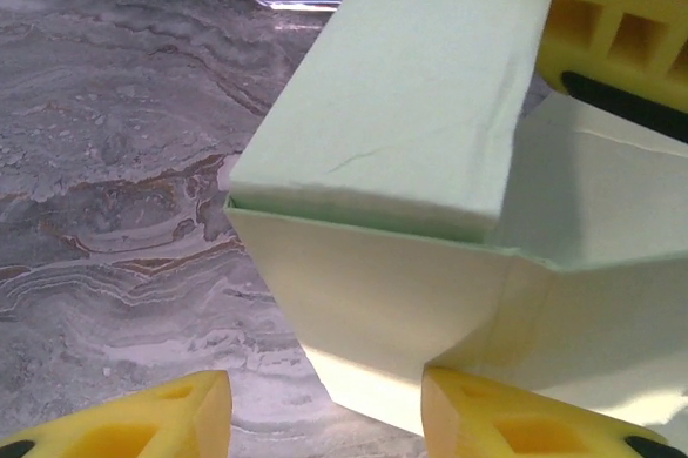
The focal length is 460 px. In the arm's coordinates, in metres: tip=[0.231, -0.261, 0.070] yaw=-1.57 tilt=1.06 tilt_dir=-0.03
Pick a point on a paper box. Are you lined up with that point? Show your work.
Paper box: pixel (395, 291)
Spot straight below the gripper: (315, 442)
Offset right in the picture ≈ 0.009 m
Offset up in the picture ≈ 0.007 m
Picture right, in the arm's axes = (cos(yaw), sin(yaw)) = (cos(-1.57), sin(-1.57)) = (0.001, -1.000)
Picture up, in the arm's axes = (-sin(yaw), cos(yaw)) = (1.000, 0.001)
Move = offset right · picture right + offset up · picture up = 0.009 · (0.001, -1.000) + 0.007 · (1.000, 0.001) = (0.007, -0.009) m
Target = tip + move = (0.231, -0.261) + (0.007, -0.009) = (0.238, -0.270) m
Distance to move = √(0.007² + (-0.009)²) = 0.011 m
Lined up (within 0.02 m)? 0.011 < 0.02, so yes
